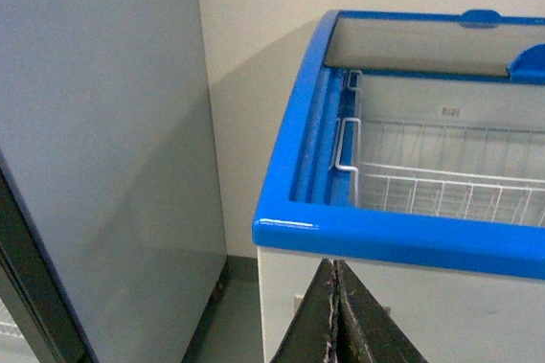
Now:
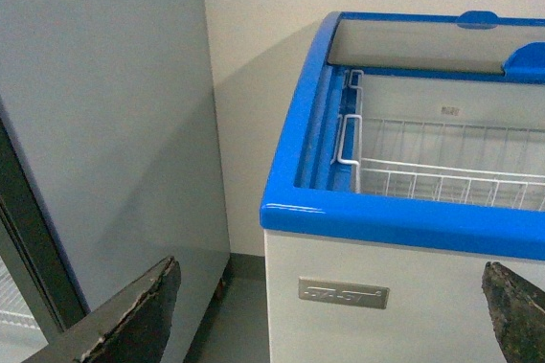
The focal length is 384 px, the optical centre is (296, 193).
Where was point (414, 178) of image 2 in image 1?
[414, 184]
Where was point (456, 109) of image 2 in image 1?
[457, 111]
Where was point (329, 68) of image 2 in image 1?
[327, 70]
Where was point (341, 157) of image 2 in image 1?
[339, 163]
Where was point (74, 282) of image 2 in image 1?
[63, 291]
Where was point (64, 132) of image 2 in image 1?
[51, 137]
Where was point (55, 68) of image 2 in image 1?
[40, 70]
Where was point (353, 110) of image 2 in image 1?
[352, 112]
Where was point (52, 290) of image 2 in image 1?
[39, 301]
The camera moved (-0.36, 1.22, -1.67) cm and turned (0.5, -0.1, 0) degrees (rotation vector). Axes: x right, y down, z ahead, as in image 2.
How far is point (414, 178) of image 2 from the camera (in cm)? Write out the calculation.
Same point in image 1: (414, 184)
Lens distortion: small
With the camera's turn undone = (414, 184) rotated by (-0.5, 0.1, 0) degrees = (415, 187)
Parallax in y = 187 - 178 = 9 px, too small to triangulate
Depth ~ 59.7 cm
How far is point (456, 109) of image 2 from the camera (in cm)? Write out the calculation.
Same point in image 1: (457, 111)
Lens distortion: small
With the camera's turn undone = (457, 111) rotated by (-0.5, 0.1, 0) degrees = (457, 114)
Parallax in y = 114 - 109 = 5 px, too small to triangulate
Depth ~ 74.0 cm
